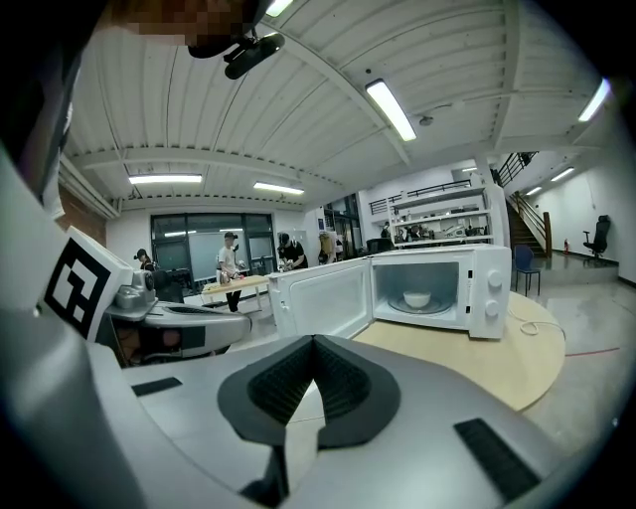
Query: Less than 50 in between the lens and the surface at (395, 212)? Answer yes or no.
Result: No
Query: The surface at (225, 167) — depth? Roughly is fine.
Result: 237 cm
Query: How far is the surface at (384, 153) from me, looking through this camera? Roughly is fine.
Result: 252 cm
